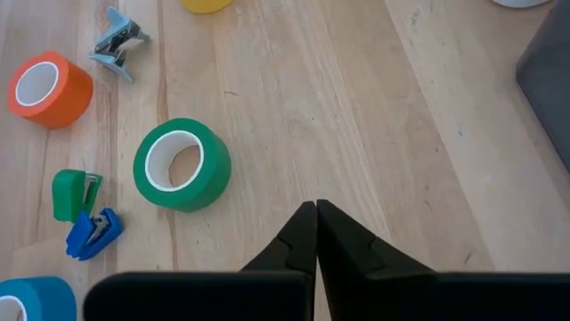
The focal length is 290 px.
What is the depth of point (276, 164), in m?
0.20
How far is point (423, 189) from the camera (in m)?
0.17
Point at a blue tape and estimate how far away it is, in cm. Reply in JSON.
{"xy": [42, 294], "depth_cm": 18.7}
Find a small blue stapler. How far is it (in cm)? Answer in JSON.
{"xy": [109, 54], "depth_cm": 24.1}
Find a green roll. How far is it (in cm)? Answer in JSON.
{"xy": [183, 133], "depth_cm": 19.6}
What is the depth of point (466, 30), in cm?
20.0
